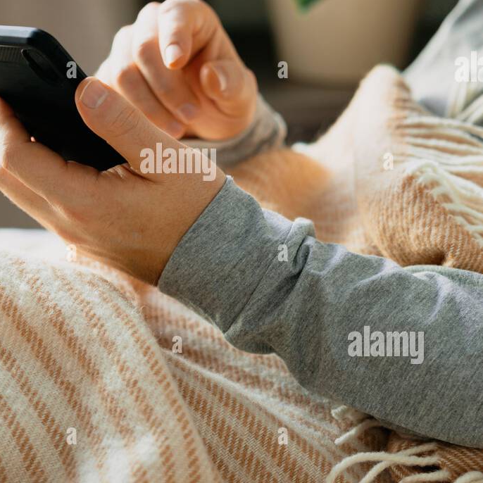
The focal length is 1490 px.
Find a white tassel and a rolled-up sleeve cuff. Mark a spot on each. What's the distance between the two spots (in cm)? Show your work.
White tassel: pixel (370, 475), depth: about 93.2 cm
Rolled-up sleeve cuff: pixel (224, 255), depth: about 93.5 cm
Gap in the image plane: about 16.5 cm
Depth gap = 93.5 - 93.2 = 0.3 cm
Distance = sqrt(gap in the image plane^2 + depth gap^2) = sqrt(16.5^2 + 0.3^2) = 16.5 cm
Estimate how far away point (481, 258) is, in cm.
98.0
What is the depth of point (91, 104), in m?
0.905
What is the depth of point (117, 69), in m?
1.153
